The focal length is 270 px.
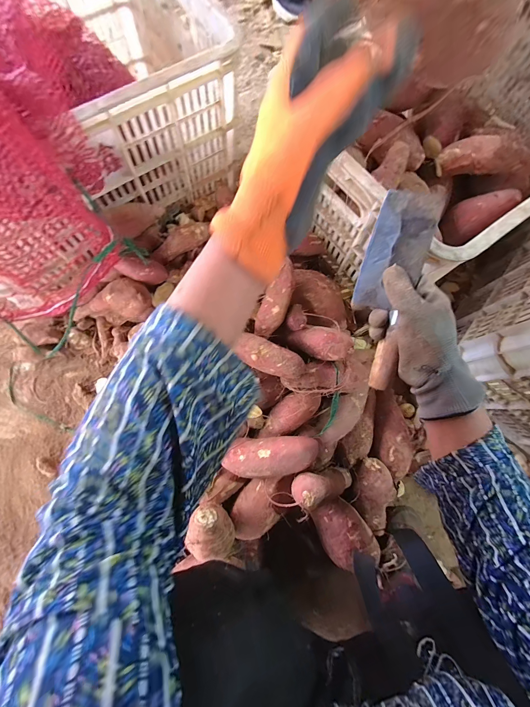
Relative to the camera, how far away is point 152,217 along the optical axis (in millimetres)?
479

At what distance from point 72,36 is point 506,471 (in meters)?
0.747

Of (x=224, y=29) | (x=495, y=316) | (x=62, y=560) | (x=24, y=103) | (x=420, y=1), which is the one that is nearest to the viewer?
(x=62, y=560)

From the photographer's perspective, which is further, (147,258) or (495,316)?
(495,316)

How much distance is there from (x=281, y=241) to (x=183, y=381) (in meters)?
0.106

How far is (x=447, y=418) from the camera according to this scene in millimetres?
268

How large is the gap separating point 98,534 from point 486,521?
316 mm

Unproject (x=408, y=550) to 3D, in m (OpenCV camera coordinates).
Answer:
(0.237, 0.325, 0.442)

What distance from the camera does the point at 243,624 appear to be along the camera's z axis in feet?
0.585

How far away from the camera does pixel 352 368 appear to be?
430 mm

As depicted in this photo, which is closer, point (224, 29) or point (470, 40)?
point (470, 40)

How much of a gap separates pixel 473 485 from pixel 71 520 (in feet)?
1.054

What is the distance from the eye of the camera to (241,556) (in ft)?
1.445

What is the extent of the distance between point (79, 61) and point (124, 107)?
0.126 m

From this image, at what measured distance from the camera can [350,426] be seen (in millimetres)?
452

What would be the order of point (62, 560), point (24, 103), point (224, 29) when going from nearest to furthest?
point (62, 560) < point (24, 103) < point (224, 29)

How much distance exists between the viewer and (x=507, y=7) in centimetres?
18.2

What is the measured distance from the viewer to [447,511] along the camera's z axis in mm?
275

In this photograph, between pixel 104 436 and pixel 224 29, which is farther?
pixel 224 29

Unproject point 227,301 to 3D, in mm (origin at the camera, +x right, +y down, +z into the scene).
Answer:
(-23, -33, 168)

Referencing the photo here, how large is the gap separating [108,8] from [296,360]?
0.737 metres

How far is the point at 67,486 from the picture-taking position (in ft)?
0.498

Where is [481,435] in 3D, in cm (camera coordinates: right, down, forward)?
(20.5, 7.7, 25.3)
